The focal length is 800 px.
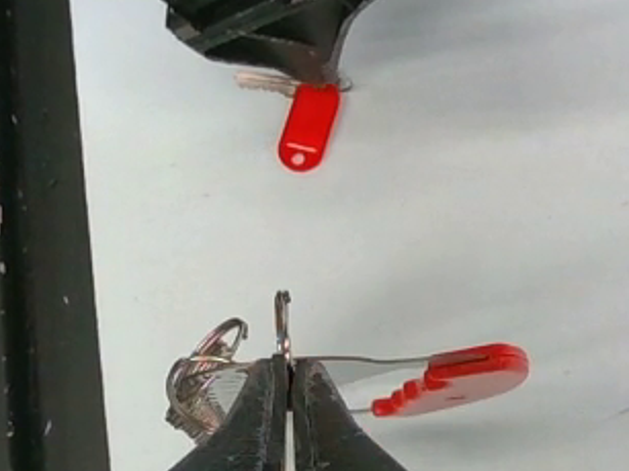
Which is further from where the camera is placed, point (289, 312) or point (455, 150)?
point (455, 150)

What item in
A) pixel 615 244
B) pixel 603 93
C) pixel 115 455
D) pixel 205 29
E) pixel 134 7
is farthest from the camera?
pixel 134 7

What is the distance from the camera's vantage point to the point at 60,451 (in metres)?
0.35

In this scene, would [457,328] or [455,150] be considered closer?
[457,328]

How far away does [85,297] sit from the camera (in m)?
0.37

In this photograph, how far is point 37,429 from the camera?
35.2 cm

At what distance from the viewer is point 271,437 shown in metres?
0.10

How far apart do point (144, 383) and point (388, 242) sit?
4.99 inches

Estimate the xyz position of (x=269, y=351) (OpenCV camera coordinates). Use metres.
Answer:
(-0.020, 0.052, 0.353)

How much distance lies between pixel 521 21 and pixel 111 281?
0.24 meters

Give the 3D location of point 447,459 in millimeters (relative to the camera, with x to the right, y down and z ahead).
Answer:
(56, 95, 333)

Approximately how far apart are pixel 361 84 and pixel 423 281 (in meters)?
0.10

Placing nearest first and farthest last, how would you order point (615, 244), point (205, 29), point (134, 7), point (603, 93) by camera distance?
1. point (205, 29)
2. point (615, 244)
3. point (603, 93)
4. point (134, 7)

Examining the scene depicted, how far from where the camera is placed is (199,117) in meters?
0.40

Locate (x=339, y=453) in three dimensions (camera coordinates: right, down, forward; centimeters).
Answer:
(0.3, 2.7, 9.7)

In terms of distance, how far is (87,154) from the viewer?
39.3cm

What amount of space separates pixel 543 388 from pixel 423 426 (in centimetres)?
5.5

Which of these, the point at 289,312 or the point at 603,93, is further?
the point at 603,93

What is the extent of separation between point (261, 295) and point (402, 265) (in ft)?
0.21

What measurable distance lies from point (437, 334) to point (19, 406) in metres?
0.19

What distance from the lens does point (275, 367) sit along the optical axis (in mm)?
137

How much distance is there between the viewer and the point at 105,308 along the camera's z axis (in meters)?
0.36

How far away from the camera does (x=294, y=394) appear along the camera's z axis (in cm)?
12.2
